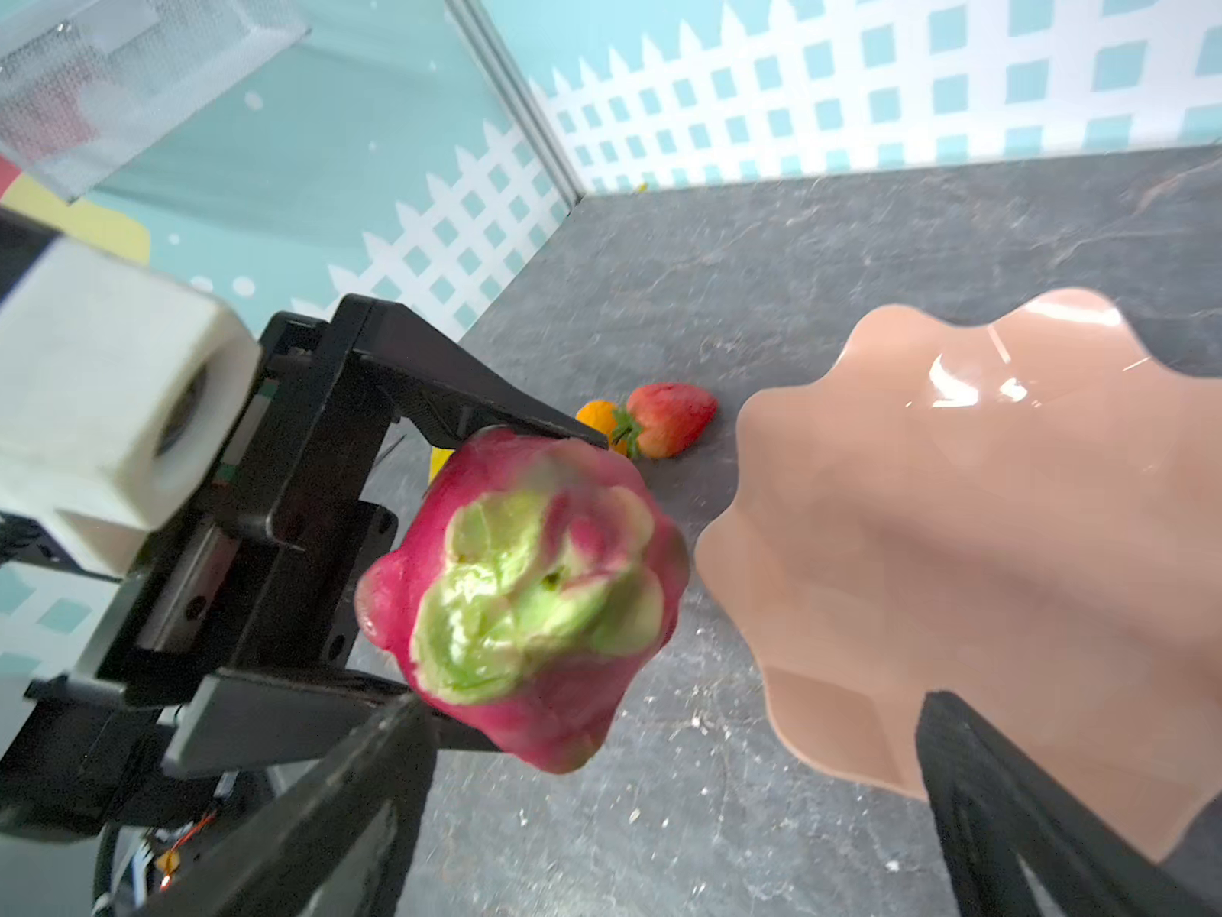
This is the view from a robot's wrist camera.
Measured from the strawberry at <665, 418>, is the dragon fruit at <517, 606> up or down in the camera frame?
down
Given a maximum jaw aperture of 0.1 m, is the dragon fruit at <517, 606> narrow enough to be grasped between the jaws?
yes
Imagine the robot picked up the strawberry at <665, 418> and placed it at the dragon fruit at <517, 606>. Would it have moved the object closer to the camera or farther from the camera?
closer
